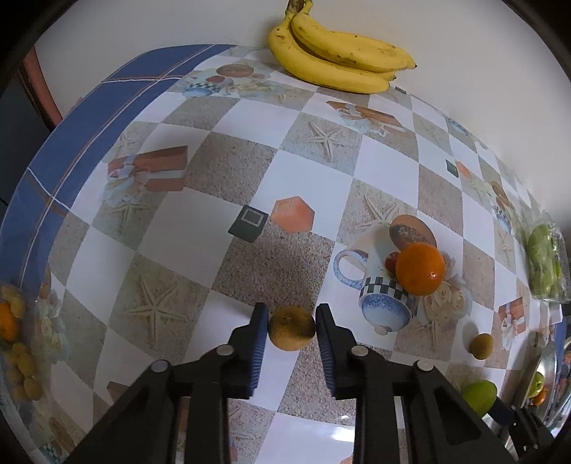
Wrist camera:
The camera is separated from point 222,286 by 133mm.
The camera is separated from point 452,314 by 145mm.
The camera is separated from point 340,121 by 193mm.
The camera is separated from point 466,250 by 167mm.
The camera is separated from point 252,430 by 105mm.
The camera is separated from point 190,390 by 62mm.
